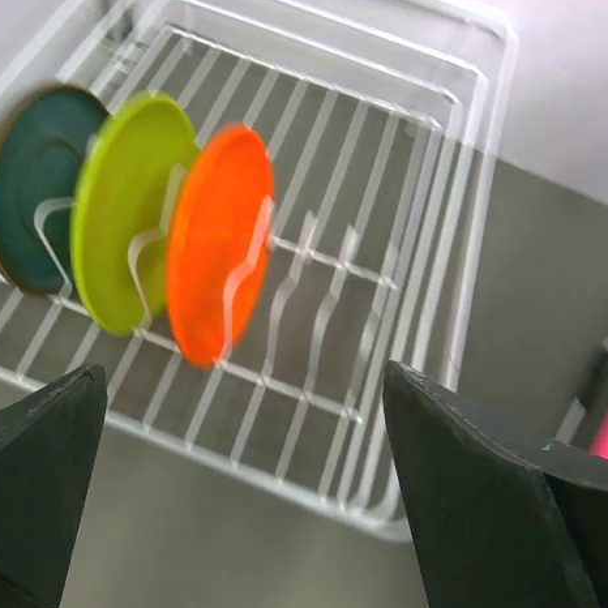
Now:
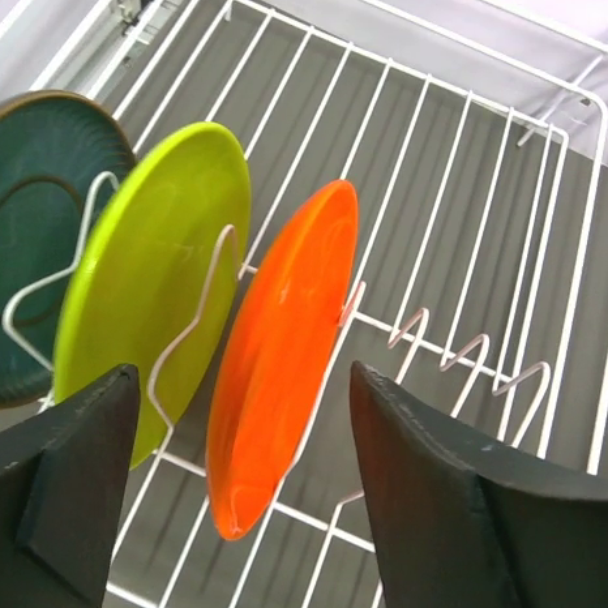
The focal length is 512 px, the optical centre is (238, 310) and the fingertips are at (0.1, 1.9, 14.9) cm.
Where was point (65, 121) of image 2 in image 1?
[71, 105]
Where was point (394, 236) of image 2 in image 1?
[311, 195]
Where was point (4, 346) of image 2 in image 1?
[38, 250]
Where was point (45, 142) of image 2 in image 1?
[59, 118]
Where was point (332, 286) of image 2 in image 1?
[243, 206]
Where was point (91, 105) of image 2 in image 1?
[87, 94]
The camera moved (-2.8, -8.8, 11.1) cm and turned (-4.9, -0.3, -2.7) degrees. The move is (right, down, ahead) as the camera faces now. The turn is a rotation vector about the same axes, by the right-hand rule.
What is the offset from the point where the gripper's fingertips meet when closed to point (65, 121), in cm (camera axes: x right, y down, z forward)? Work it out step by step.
In image 1: (71, 105)
Lens distortion: small
Corrected for the turn = (71, 105) rotated by (4.9, 0.3, 2.7) degrees = (79, 45)
Disparity in y = 45 - 121 = -76 px
Pixels from centre = 45 - 310 = -265 px
Depth = (focal length · move down - pixels from centre · move ahead) / disparity = (512 · (-8.8) - (-265) · 11.1) / (-76) = (-4505.6 - (-2941.5)) / (-76) = -1564.1 / (-76) = 20.6 cm
Right of the camera = (x - centre x) · depth / focal length = (65 - 238) · 20.6 / 512 = -7.0 cm
Down from the camera = (y - centre y) · depth / focal length = (121 - 310) · 20.6 / 512 = -7.6 cm
From the fingertips = (right, down, depth) - fingertips = (-7.0, -7.6, 20.6) - (0.1, 1.9, 14.9) = (-7.1, -9.5, 5.7) cm
Is that point where the fingertips would close? no
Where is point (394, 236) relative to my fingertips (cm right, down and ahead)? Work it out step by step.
In image 1: (311, 195)
Lens distortion: small
Corrected for the turn = (311, 195) rotated by (4.9, 0.3, 2.7) degrees = (322, 152)
Disparity in y = 152 - 236 = -84 px
Pixels from centre = 152 - 310 = -158 px
Depth = (focal length · move down - pixels from centre · move ahead) / disparity = (512 · (-8.8) - (-158) · 11.1) / (-84) = (-4505.6 - (-1753.8)) / (-84) = -2751.8 / (-84) = 32.8 cm
Right of the camera = (x - centre x) · depth / focal length = (394 - 238) · 32.8 / 512 = 10.0 cm
Down from the camera = (y - centre y) · depth / focal length = (236 - 310) · 32.8 / 512 = -4.7 cm
From the fingertips = (right, down, depth) - fingertips = (10.0, -4.7, 32.8) - (0.1, 1.9, 14.9) = (9.9, -6.6, 17.9) cm
Is that point where the fingertips would close? no
